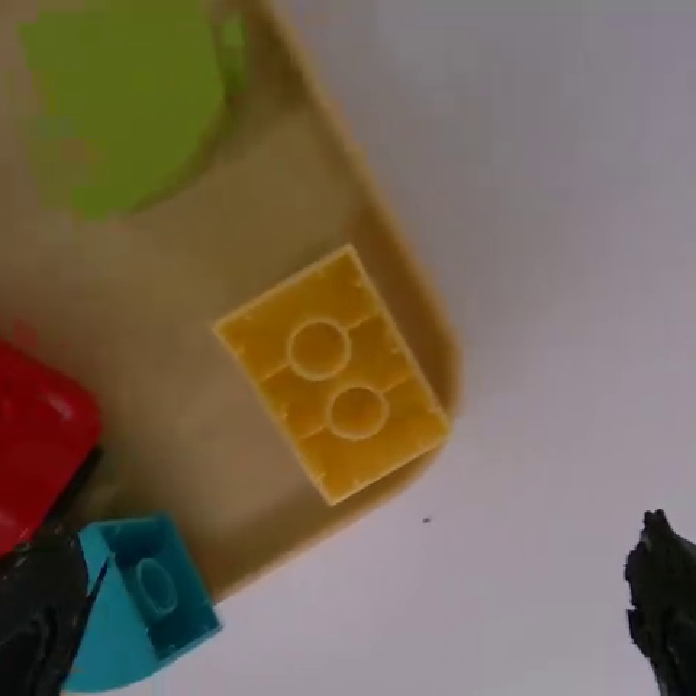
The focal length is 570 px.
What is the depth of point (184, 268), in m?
0.131
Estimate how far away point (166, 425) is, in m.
0.140
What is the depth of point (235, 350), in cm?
11.7
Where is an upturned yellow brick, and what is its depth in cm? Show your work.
Position in the image: (335, 382)
Opposite edges: (282, 285), (389, 472)
Size in pixels = √((389 − 282)² + (472 − 285)²) = 215 px
True size ≈ 4.8 cm
Distance from the camera = focal length × true size / size in pixels = 570 × 4.8 / 215 = 12.7 cm
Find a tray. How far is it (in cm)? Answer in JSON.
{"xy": [348, 160], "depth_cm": 12.7}
